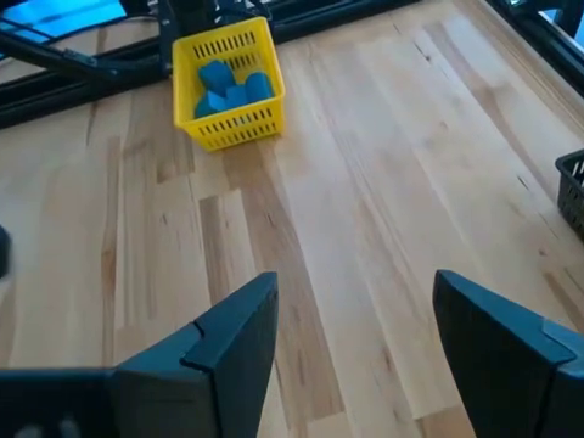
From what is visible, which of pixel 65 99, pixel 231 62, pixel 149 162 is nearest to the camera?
pixel 149 162

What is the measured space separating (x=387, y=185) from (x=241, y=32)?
10.53 inches

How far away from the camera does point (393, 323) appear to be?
304mm

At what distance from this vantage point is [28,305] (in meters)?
0.389

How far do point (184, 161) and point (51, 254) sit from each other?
16.2 cm

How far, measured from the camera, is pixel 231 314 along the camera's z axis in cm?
8.0

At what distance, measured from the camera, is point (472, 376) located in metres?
0.080

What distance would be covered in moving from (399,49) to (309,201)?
0.245 m

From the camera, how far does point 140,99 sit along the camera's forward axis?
532 mm

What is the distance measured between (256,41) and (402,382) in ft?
1.354

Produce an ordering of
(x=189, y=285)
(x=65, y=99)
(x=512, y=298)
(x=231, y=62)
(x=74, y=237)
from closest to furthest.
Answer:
(x=512, y=298) < (x=189, y=285) < (x=74, y=237) < (x=231, y=62) < (x=65, y=99)

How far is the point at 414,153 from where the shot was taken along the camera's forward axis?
1.277 ft

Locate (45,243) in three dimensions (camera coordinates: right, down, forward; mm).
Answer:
(-252, 26, 427)

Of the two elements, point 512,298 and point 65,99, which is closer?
point 512,298

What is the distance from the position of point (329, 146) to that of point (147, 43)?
0.331m

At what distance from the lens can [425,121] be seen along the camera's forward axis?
0.410 metres

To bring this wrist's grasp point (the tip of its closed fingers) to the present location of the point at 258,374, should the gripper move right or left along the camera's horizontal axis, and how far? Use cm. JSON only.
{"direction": "left", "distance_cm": 2.7}

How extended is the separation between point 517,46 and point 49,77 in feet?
1.981

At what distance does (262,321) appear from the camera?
0.088 meters

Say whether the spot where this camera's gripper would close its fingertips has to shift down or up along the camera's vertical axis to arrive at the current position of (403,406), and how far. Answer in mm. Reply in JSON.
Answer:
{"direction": "down", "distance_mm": 113}

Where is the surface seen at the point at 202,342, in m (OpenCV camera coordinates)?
(-0.015, 0.021, 0.069)

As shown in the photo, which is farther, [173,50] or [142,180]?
[173,50]

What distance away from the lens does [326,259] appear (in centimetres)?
34.7

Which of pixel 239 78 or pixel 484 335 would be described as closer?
pixel 484 335

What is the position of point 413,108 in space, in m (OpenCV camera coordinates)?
(0.132, -0.120, 0.422)

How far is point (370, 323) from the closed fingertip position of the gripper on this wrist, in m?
0.215

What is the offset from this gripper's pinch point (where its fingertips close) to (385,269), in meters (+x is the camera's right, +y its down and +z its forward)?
(0.060, 0.024, 0.222)
